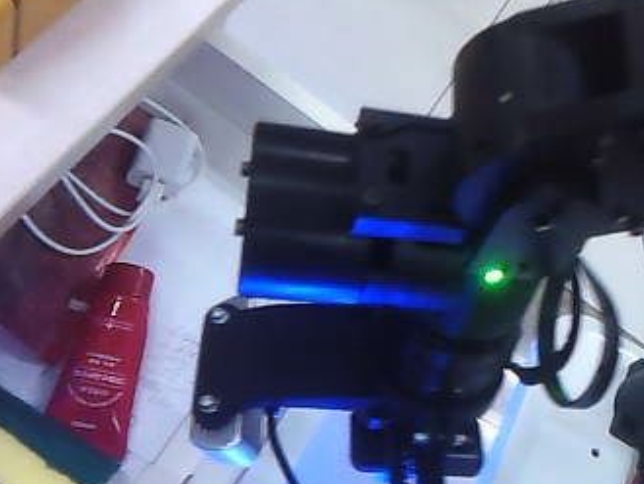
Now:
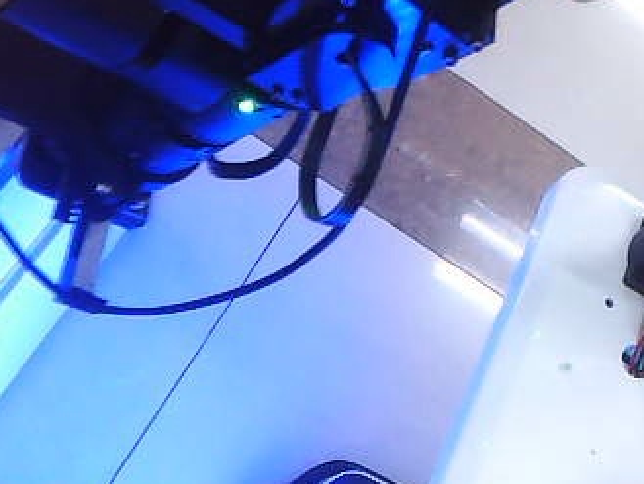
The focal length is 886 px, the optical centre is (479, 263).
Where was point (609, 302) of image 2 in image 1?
[595, 452]
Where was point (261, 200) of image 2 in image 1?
hidden
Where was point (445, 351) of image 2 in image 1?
hidden
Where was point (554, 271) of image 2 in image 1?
[542, 421]
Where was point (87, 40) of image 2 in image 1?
moved
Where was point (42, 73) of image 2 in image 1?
moved
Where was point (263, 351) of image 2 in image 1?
hidden
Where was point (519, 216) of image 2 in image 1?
hidden
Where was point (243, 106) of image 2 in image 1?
moved
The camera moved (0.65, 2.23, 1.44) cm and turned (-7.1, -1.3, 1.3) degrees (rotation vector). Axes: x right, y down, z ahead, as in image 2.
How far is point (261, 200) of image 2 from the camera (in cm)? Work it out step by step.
In image 1: hidden, so can't triangulate
Estimated depth ≈ 124.2 cm
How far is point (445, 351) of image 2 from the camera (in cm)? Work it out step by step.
In image 1: hidden, so can't triangulate
Estimated depth ≈ 129.0 cm
